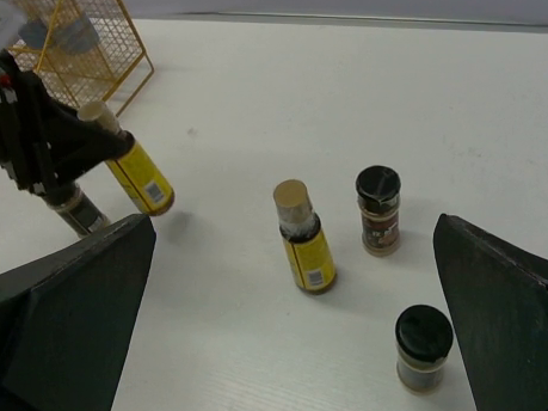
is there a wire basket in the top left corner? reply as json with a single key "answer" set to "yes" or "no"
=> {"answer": "yes"}
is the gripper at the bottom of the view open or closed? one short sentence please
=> the gripper is open, with its two dark jaws spread wide apart.
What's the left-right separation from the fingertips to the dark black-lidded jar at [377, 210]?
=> Right by 7.8 centimeters.
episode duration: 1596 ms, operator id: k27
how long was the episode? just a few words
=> 1596 ms
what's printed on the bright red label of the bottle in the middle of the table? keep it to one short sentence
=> the label on the middle bottle is yellow, not red, and it has a barcode on it.
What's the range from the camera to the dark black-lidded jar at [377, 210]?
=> 43.0 centimeters.
